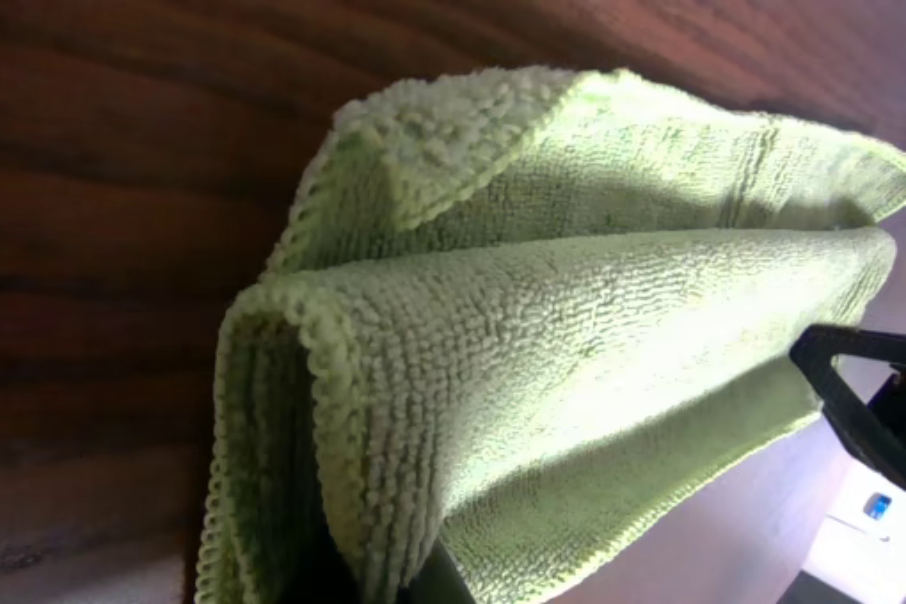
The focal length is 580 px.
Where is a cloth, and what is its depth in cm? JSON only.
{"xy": [572, 246], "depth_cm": 10.6}
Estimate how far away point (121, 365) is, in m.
0.07
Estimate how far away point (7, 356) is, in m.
0.06
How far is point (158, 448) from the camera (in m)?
0.08
